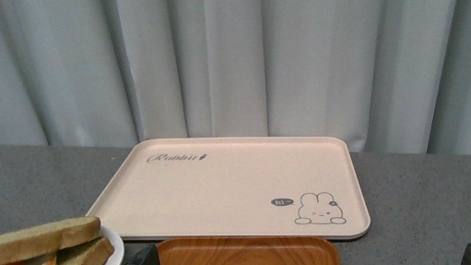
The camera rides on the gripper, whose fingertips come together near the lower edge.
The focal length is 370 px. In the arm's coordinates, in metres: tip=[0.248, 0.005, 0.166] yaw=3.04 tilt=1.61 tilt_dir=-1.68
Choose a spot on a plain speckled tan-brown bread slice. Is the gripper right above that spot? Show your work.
Plain speckled tan-brown bread slice: pixel (26, 244)
Going straight down, the gripper lands: below the image
Offset right in the image ≈ -0.245 m
Offset up in the image ≈ 0.191 m
Image right, in the arm's axes = (cos(yaw), sin(yaw)) = (cos(3.04), sin(3.04)) = (-0.995, 0.101)
Image up, in the arm's axes = (-sin(yaw), cos(yaw)) = (-0.101, -0.995)
Move = offset right × image right + offset up × image up = -0.245 × (-0.995, 0.101) + 0.191 × (-0.101, -0.995) = (0.224, -0.215) m
New position = tip + move = (0.248, 0.005) + (0.224, -0.215) = (0.472, -0.210) m
Distance to move = √(0.224² + (-0.215)²) = 0.310 m
Lined up (within 0.02 m)? 0.310 ≥ 0.02, so no
